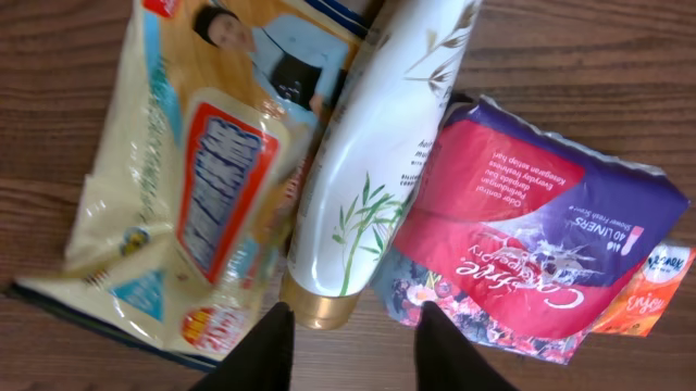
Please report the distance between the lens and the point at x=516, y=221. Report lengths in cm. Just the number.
16.9
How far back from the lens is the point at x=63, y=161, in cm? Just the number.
20.1
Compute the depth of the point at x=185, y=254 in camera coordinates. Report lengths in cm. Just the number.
19.0
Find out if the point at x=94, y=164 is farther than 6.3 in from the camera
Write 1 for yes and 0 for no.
1
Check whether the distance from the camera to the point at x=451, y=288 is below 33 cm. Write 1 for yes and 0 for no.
1
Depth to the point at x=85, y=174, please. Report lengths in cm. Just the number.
20.4
